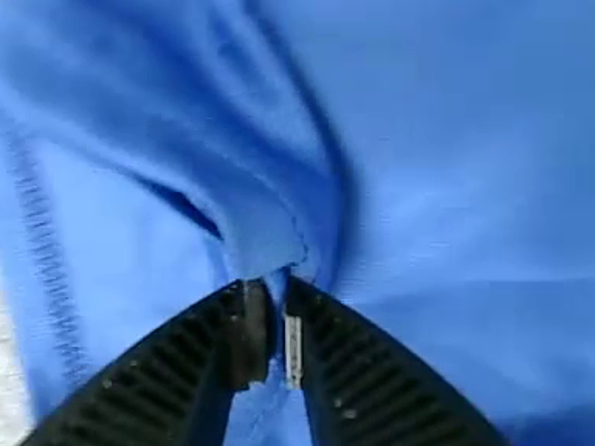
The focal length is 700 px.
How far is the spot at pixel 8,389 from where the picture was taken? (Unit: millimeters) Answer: 183
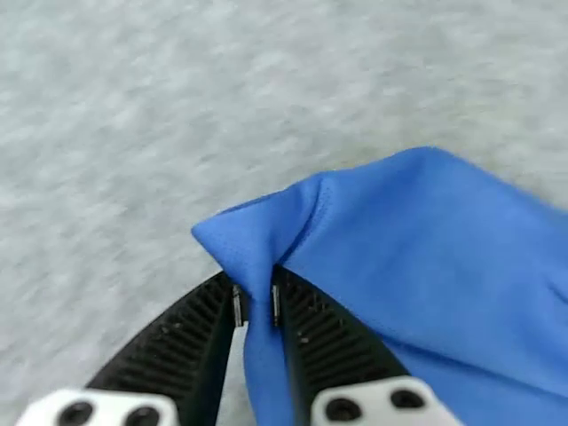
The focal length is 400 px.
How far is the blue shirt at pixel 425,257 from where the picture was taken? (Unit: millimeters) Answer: 177
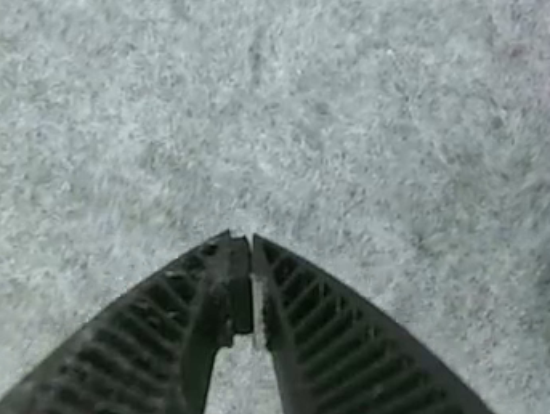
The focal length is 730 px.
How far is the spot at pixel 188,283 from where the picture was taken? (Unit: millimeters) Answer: 121
